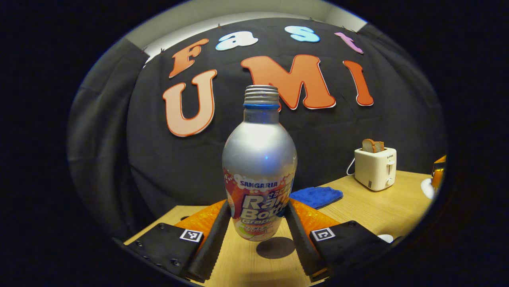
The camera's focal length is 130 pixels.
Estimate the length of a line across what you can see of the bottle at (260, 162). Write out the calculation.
Actual size ≈ 5.3 cm
Edges: (223, 167), (296, 158)
Size in the image = √((296 − 223)² + (167 − 158)²) = 74 px
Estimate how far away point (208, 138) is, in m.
0.438
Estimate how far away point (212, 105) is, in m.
0.432
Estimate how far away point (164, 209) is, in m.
0.459
